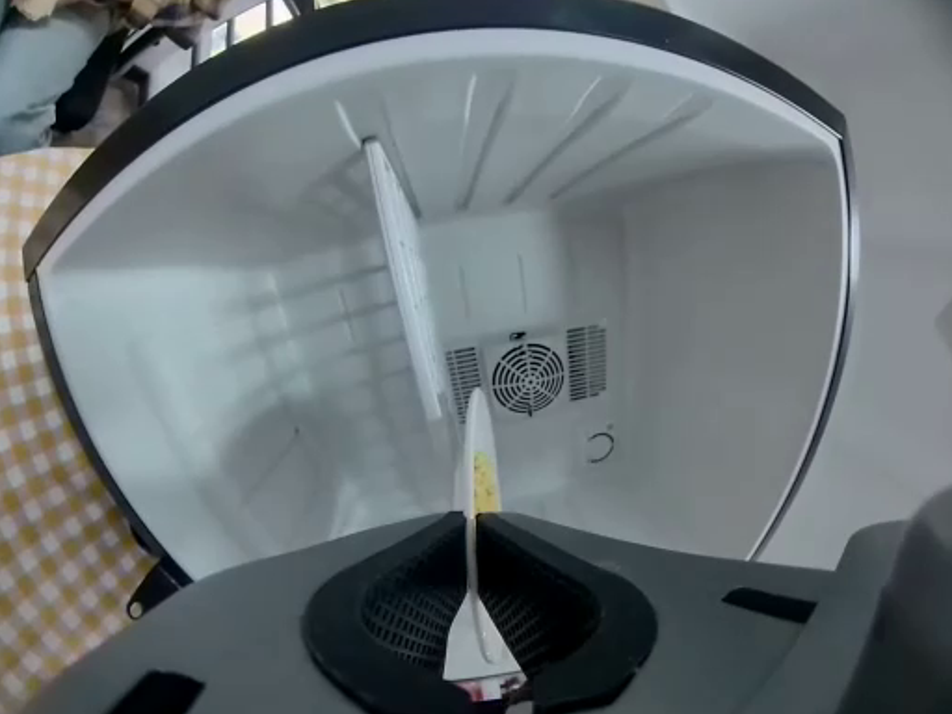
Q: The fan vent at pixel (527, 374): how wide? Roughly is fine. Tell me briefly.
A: It measures about 0.08 m.
